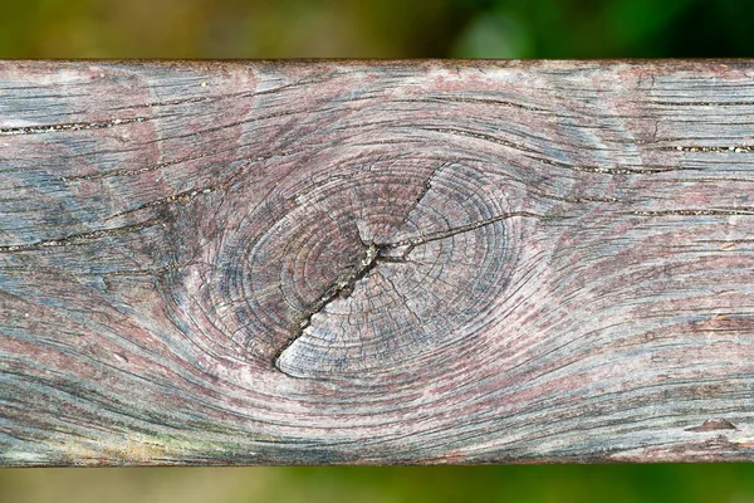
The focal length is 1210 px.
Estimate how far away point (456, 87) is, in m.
0.289
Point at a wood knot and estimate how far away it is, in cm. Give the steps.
Pixel: (358, 267)
Edge pixels: (192, 307), (514, 232)
Apparent size = √((514 - 192)² + (307 - 232)²) = 331 px
Physical size ≈ 7.9 cm
Distance = focal length · physical size / apparent size = 1210 · 7.9 / 331 = 28.9 cm
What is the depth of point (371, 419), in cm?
29.6
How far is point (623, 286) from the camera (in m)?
0.293
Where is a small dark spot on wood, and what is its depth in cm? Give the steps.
Pixel: (714, 425)
Edge pixels: (686, 428), (733, 424)
Apparent size = √((733 - 686)² + (428 - 424)²) = 47 px
Physical size ≈ 1.2 cm
Distance = focal length · physical size / apparent size = 1210 · 1.2 / 47 = 30.9 cm
